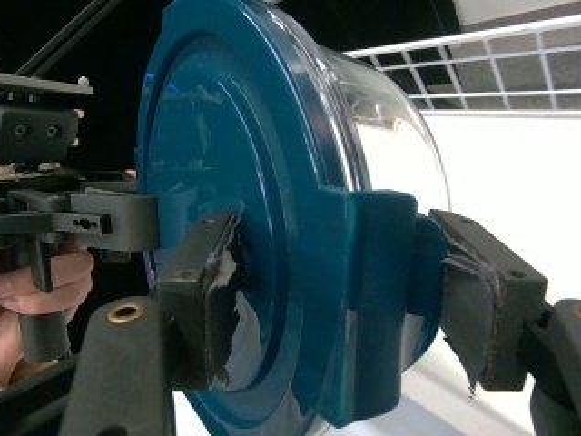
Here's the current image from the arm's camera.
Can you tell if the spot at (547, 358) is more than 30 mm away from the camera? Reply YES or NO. YES.
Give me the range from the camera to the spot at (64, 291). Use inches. I'd estimate 9.3 in.
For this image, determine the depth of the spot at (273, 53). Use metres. Approximately 0.083 m.
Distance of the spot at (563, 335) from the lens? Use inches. Estimated at 2.3 in.
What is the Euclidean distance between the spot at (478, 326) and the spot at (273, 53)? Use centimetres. Roughly 6.8 cm.
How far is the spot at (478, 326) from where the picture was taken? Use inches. Its depth is about 2.9 in.
